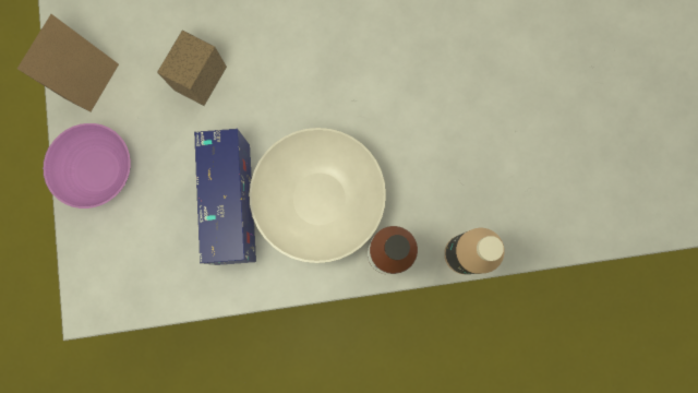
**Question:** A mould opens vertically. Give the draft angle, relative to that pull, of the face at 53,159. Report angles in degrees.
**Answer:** 28 degrees.

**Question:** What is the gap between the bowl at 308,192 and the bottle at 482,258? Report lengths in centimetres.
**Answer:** 10.6 centimetres.

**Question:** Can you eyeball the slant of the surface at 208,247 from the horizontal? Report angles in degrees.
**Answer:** 0 degrees.

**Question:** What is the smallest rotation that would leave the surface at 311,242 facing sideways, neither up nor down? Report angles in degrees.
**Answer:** 53 degrees.

